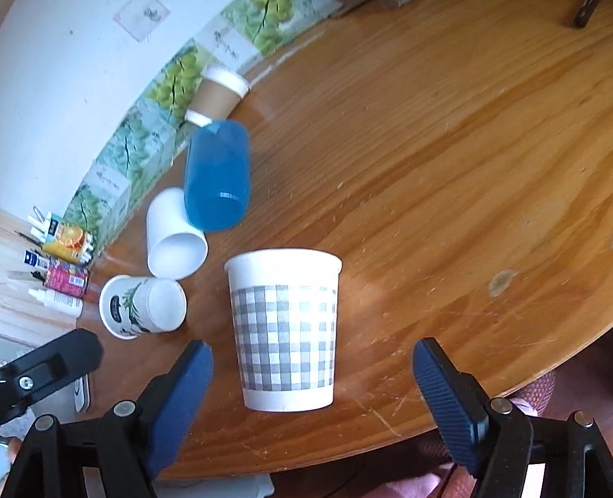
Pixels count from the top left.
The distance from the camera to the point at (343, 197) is 0.234 meters.
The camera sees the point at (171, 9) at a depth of 0.342 meters.
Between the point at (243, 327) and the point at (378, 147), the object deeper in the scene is the point at (378, 147).
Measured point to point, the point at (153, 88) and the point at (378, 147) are 0.428 meters apart.
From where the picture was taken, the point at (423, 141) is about 0.210 meters away.
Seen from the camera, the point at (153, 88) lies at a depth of 0.439 meters.
